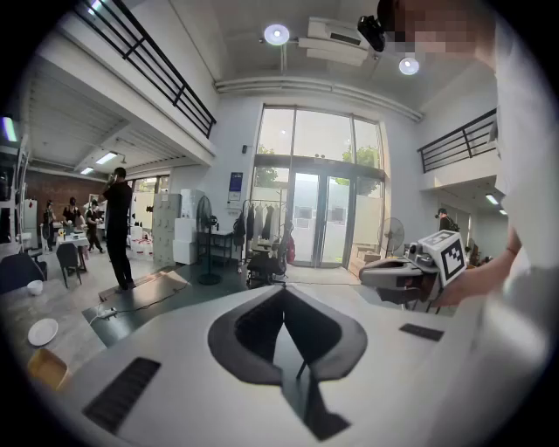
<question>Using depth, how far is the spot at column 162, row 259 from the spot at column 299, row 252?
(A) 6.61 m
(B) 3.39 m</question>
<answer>B</answer>
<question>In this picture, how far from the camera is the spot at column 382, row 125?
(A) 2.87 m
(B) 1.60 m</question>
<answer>A</answer>
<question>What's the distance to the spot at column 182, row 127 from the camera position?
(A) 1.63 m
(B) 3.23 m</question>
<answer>A</answer>
